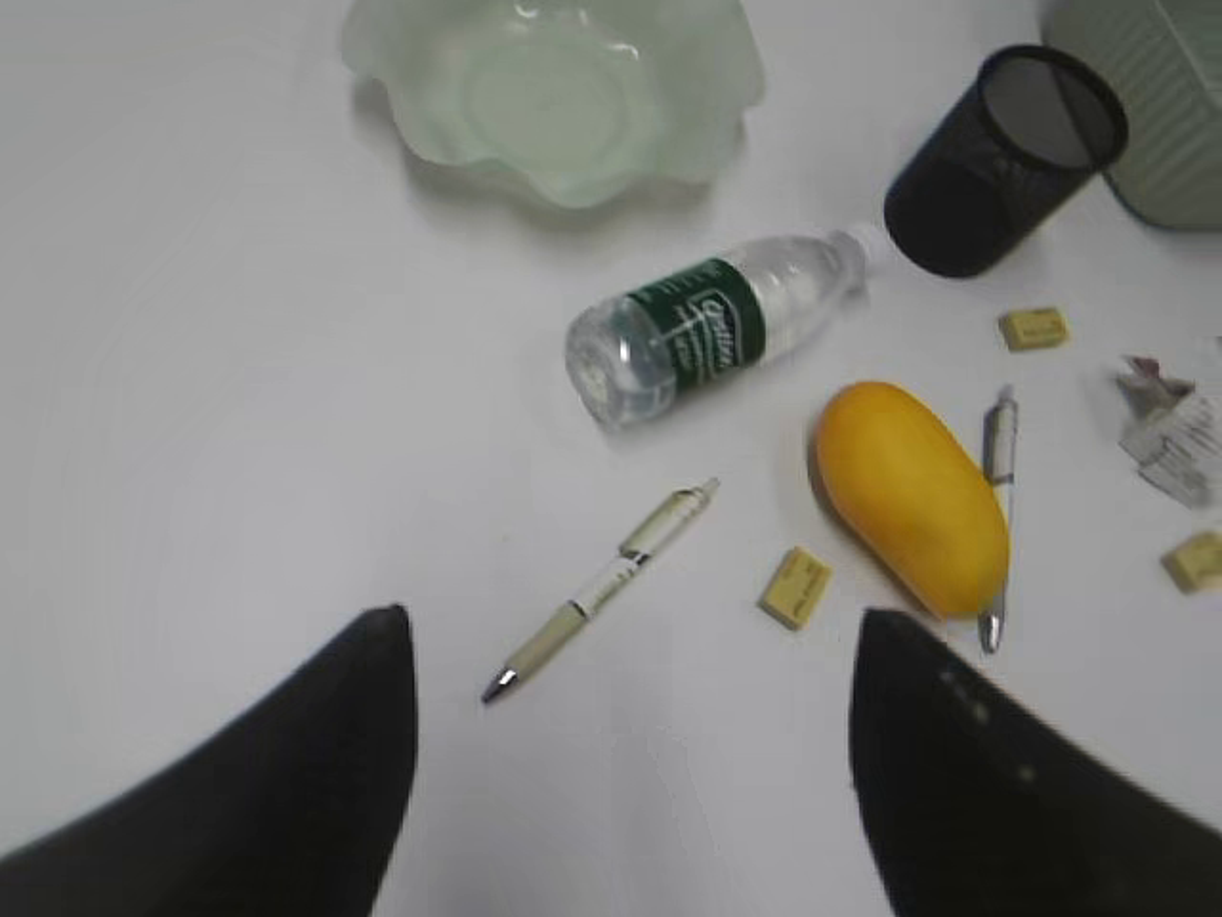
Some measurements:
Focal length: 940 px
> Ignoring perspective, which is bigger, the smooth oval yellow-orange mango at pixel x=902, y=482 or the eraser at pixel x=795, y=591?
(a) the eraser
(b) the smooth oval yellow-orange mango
b
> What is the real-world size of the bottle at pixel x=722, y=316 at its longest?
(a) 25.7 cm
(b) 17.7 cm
b
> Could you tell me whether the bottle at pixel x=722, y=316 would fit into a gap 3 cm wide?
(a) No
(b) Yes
a
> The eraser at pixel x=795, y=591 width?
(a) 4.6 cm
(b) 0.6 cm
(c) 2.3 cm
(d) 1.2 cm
c
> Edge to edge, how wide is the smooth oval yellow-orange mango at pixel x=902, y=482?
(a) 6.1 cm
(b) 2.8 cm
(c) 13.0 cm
a
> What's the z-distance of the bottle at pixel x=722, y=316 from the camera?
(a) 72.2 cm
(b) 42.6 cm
b
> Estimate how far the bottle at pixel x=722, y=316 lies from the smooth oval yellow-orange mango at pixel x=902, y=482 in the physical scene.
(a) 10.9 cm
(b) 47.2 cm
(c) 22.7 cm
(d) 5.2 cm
a
